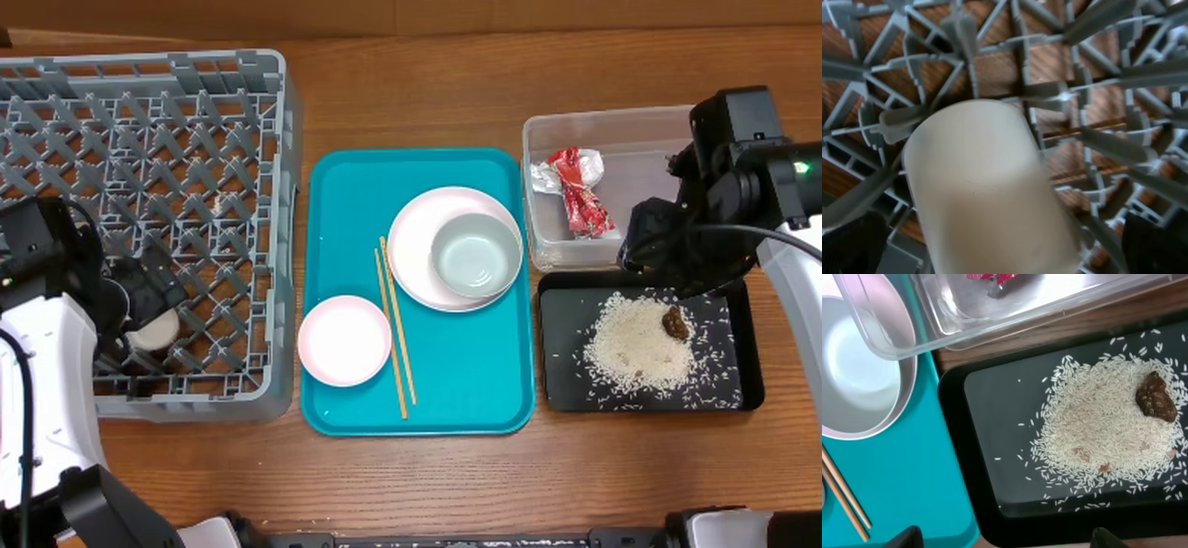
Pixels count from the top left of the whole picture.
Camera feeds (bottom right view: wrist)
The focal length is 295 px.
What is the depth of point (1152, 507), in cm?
29.2
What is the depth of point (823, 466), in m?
0.36
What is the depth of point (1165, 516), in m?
0.28
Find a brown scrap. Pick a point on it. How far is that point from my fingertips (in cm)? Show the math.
Where the fingertips would meet: pixel (1004, 543), depth ≈ 9.5 cm
Brown scrap: pixel (1156, 395), depth ≈ 25.2 cm
Ahead = object depth - fingertip depth = 25.2 - 9.5 = 15.7 cm
Right of the fingertips ≈ 13.0 cm
Down from the fingertips ≈ -6.9 cm
Distance = √(ahead² + right² + down²) = √(15.7² + 13.0² + (-6.9)²) = 21.5 cm
